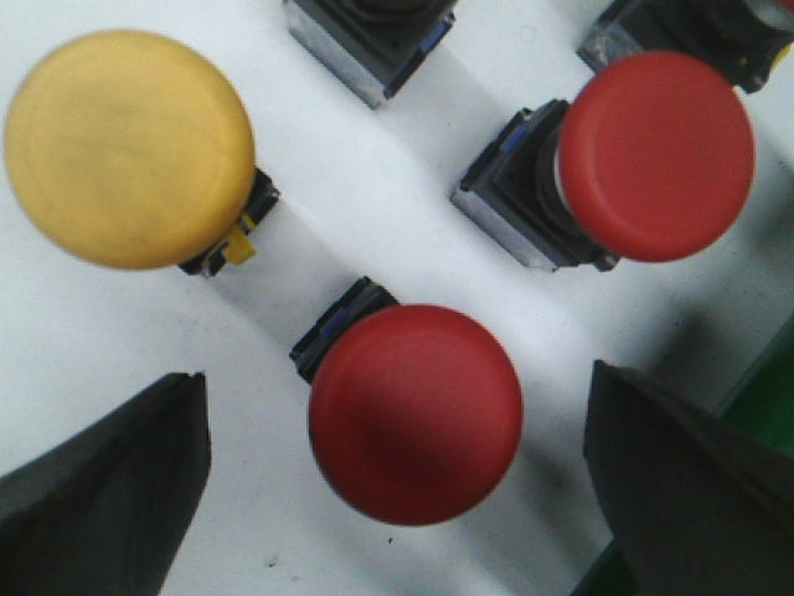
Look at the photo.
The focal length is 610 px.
- A bar sliding in from the right side of the image would reach which one last, the red button at 414,409 or the yellow button at 130,142?
= the yellow button
- Suppose the yellow button at 130,142 is pushed on its right side, camera view. Does it slide toward the red button at 414,409?
= no
- If a level laser beam moves downward across the image from its top, which of the red button at 414,409 or the yellow button at 130,142 does it cross first?
= the yellow button
